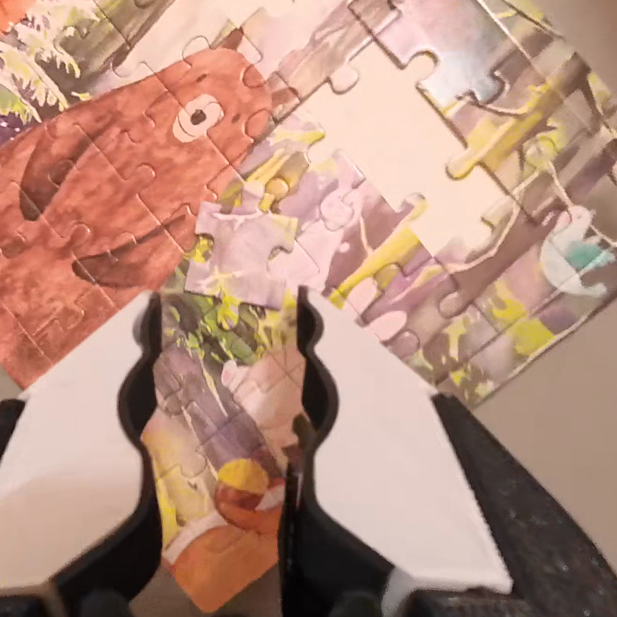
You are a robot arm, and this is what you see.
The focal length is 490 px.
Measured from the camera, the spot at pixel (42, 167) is 165 mm away.
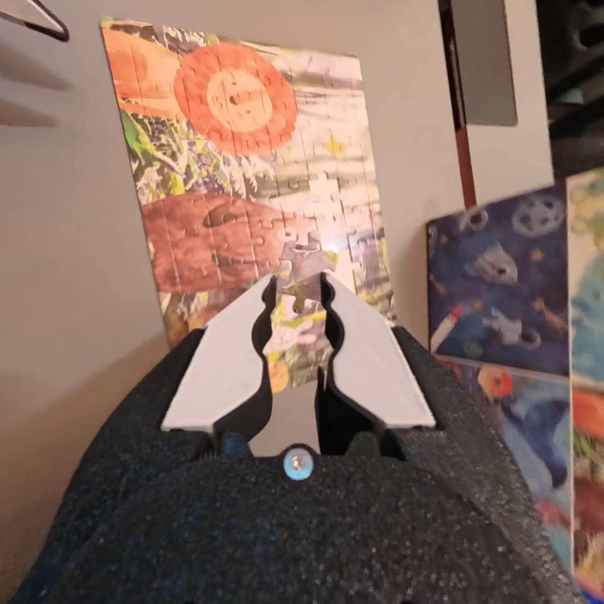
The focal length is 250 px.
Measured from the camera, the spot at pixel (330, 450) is 252 mm away.
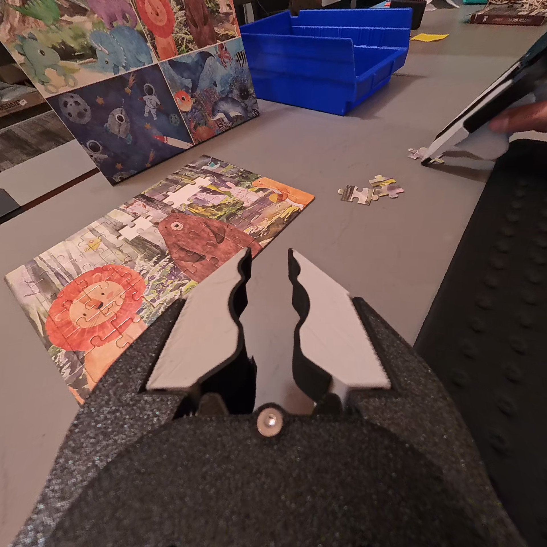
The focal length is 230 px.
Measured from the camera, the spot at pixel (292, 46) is 380 mm away.
